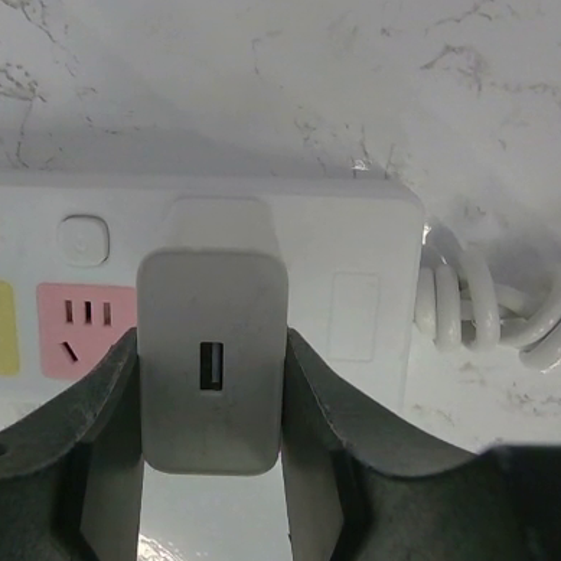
If the white power strip got shoved away from the plug, would it move to the right from the camera's view?
yes
Which direction, right or left, is a sideways-moving arm going if it passes over the pink socket before the plug?
right
